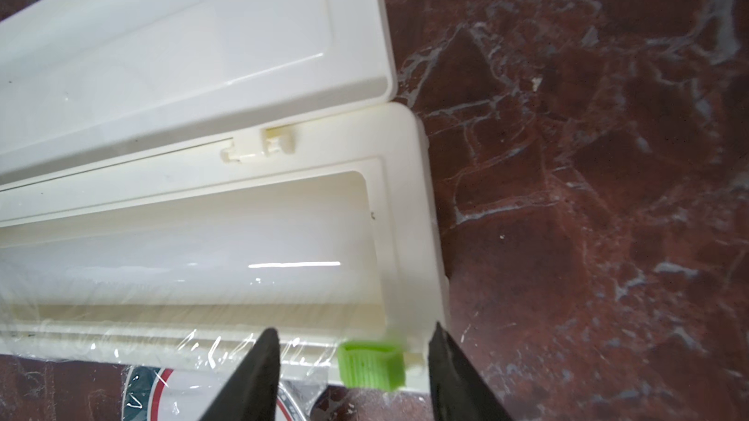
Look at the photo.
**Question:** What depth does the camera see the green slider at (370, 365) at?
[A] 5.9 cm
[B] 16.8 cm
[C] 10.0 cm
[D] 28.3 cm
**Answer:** C

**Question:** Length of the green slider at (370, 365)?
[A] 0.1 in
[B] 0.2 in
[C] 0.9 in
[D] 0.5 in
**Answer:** C

